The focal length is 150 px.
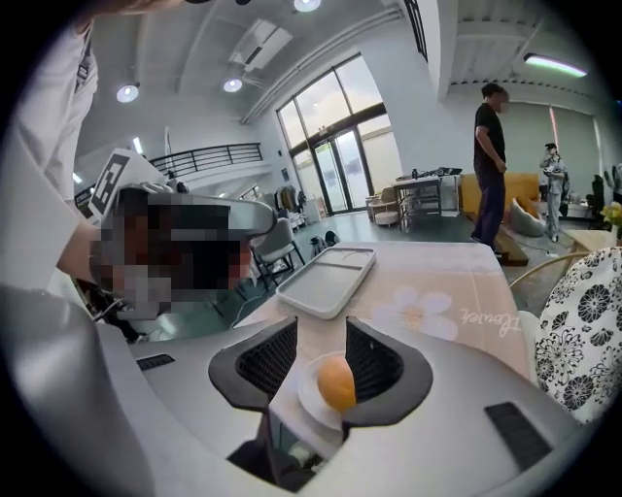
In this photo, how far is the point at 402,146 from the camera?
2598 millimetres

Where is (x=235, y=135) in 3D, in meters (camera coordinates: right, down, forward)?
(-2.962, -4.095, 4.213)

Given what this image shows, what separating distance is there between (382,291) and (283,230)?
117.6 centimetres

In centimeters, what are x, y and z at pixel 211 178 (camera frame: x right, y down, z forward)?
(-321.5, -210.8, 368.9)

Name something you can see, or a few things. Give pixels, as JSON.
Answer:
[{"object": "food", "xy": [337, 383]}]

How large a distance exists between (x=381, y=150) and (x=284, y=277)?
367.4 cm

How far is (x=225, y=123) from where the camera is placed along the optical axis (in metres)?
3.879

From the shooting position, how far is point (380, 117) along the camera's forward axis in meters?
2.705

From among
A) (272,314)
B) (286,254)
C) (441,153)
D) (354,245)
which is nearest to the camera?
(272,314)

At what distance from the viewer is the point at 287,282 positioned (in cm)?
46.6

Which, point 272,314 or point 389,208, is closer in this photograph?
point 272,314

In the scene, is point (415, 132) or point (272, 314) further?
point (415, 132)

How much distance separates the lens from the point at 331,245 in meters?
1.916

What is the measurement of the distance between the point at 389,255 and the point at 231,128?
6580mm

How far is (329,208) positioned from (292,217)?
4.396 ft

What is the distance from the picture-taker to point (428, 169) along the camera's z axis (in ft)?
8.159

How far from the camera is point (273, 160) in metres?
4.857

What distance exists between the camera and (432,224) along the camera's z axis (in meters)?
2.059
